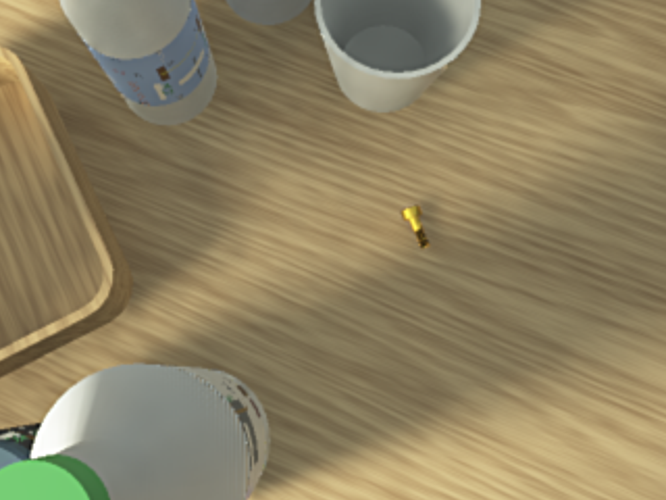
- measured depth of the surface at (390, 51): 52.2 cm
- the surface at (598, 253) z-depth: 51.2 cm
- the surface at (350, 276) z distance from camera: 50.7 cm
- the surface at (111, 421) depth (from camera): 26.9 cm
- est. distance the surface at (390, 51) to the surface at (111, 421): 32.3 cm
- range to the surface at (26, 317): 49.6 cm
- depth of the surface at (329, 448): 49.4 cm
